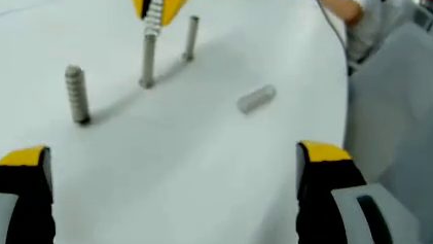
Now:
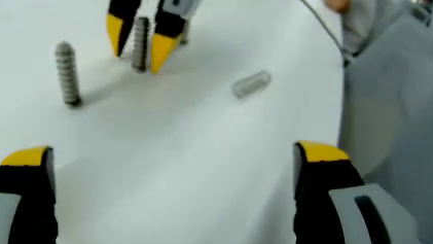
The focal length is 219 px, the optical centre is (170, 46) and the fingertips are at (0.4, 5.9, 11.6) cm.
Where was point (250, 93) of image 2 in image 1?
[256, 108]
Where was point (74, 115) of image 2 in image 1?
[83, 133]
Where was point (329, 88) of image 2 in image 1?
[334, 99]
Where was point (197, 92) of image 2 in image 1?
[204, 108]
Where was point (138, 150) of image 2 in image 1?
[146, 166]
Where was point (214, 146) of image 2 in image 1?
[220, 161]
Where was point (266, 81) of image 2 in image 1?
[271, 96]
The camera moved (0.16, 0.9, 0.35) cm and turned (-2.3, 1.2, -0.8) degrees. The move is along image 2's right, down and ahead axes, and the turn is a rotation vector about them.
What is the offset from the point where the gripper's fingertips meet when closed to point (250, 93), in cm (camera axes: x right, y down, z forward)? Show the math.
Match in image 1: (256, 108)
Lens distortion: too large to triangulate
Depth by eye ≈ 21.7 cm
Right of the camera ≈ 8.5 cm
Down from the camera ≈ 4.9 cm
Offset = (right, down, depth) - fingertips = (8.5, 4.9, 21.7) - (0.4, 5.9, 11.6) = (8.1, -1.0, 10.1) cm
Between the fingers? no
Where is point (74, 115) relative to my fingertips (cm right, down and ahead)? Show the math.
Match in image 1: (83, 133)
Lens distortion: too large to triangulate
Depth by eye ≈ 16.2 cm
Right of the camera ≈ -7.9 cm
Down from the camera ≈ 5.7 cm
Offset = (right, down, depth) - fingertips = (-7.9, 5.7, 16.2) - (0.4, 5.9, 11.6) = (-8.3, -0.2, 4.6) cm
Between the fingers? no
